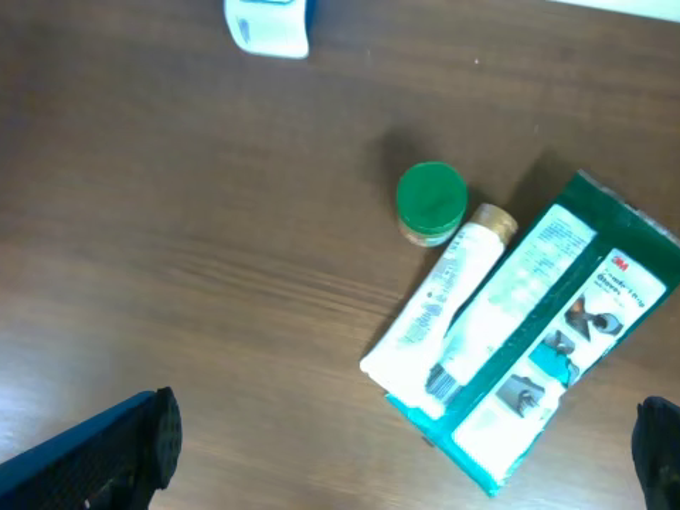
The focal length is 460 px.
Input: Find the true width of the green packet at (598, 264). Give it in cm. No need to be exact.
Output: 13cm
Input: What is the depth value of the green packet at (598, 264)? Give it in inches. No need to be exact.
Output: 17in
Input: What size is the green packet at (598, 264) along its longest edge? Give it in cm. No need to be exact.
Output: 30cm
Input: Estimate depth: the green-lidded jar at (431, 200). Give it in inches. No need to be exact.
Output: 17in
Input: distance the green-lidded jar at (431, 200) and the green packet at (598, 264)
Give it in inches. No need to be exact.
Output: 7in
